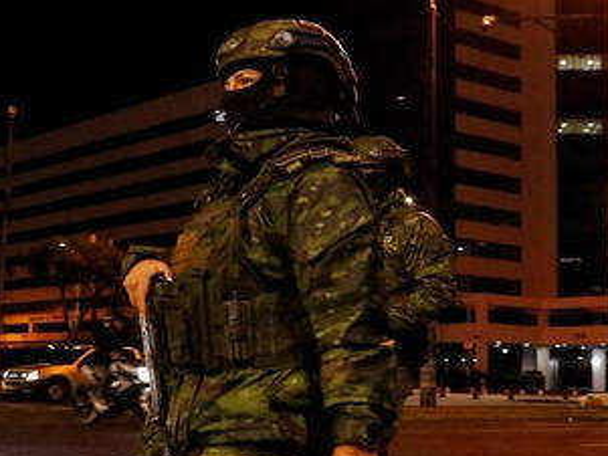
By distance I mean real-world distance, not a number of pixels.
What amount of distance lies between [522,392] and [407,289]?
53848 mm

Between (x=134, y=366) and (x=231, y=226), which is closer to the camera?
(x=231, y=226)

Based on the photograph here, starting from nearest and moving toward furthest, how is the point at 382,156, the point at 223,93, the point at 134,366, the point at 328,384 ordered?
the point at 328,384 < the point at 223,93 < the point at 382,156 < the point at 134,366

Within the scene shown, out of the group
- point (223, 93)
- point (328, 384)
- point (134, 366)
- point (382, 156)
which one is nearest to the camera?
point (328, 384)

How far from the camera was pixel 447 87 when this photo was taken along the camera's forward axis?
79042mm

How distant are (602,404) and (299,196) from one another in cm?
2899

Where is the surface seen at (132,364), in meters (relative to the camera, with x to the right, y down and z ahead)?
(-2.11, 1.68, 13.38)

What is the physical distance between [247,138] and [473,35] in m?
79.2

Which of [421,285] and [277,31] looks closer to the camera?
[277,31]

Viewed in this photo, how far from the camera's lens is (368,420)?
95.5 inches

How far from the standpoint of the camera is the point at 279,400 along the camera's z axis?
2565mm

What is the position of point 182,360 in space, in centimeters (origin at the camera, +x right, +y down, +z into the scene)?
(-30, 33, 269)

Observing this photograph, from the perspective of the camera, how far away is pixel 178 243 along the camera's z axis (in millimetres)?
2814

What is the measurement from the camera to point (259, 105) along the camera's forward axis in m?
2.85

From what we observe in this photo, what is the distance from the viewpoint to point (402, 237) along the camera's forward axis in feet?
16.9

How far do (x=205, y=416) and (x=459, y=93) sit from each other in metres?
78.2

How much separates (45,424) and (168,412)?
14.3 m

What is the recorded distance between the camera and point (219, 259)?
2.69 meters

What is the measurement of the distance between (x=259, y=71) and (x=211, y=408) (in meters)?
0.88

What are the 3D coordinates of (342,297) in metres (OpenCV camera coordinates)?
(0.09, 0.16, 2.53)

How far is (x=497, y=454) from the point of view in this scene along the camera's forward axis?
12177 mm

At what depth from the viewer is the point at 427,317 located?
498 cm

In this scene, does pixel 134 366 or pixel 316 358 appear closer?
pixel 316 358
